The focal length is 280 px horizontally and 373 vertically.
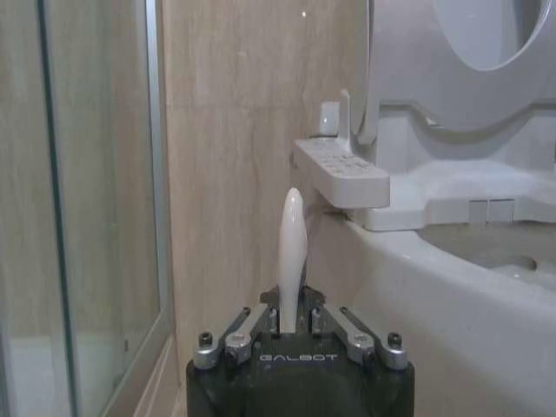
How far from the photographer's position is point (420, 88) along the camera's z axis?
44.1cm

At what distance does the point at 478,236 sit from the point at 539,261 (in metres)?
0.089

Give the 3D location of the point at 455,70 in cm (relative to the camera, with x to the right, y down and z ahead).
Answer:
(27.2, -16.7, 43.5)

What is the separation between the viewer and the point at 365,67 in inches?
17.66

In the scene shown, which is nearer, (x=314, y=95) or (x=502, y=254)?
(x=502, y=254)

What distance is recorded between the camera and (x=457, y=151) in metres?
0.470

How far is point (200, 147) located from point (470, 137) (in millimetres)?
627

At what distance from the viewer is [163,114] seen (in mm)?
761

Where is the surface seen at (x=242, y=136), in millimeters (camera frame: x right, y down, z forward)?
(-108, -160, 783)

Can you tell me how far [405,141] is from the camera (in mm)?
458

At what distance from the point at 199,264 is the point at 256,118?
34.6cm

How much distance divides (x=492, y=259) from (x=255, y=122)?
58.4 cm

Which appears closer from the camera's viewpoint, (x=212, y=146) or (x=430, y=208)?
(x=430, y=208)

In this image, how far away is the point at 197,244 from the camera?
0.790 meters

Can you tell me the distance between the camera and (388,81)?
444mm

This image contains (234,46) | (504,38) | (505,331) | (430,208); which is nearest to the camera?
(505,331)

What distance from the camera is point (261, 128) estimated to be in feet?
2.576

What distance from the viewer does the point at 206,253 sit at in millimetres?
792

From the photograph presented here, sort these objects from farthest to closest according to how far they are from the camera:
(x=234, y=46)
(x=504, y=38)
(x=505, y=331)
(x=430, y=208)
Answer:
(x=234, y=46)
(x=504, y=38)
(x=430, y=208)
(x=505, y=331)

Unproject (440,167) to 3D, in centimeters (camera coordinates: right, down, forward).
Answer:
(26.5, -5.8, 46.5)

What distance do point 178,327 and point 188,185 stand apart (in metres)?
0.302

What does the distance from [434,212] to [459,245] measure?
6.0cm

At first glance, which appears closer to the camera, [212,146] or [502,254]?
[502,254]
